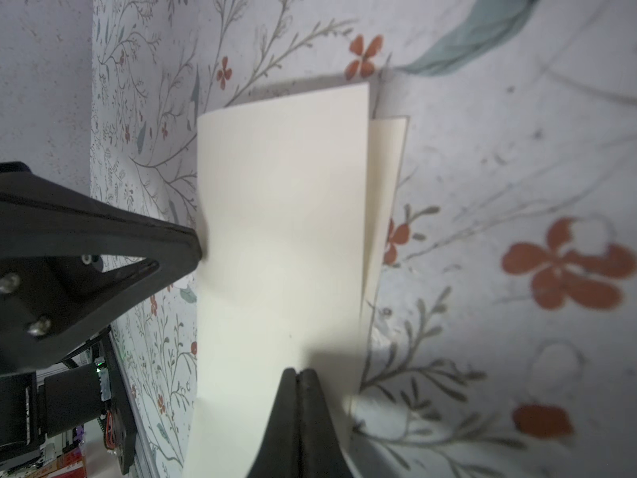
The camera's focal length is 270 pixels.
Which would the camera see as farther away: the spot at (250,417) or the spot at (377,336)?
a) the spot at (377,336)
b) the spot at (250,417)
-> b
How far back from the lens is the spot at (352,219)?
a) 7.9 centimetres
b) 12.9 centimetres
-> a
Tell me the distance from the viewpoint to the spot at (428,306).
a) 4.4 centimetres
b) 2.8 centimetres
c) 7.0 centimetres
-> c
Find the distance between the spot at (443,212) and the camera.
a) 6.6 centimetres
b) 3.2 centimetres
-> a
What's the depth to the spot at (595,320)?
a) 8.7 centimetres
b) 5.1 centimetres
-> b
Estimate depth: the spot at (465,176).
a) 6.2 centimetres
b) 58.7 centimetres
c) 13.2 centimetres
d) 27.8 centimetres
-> a
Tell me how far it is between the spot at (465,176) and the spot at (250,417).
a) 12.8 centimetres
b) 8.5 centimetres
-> a
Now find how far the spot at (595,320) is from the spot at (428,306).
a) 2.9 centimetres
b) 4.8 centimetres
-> a
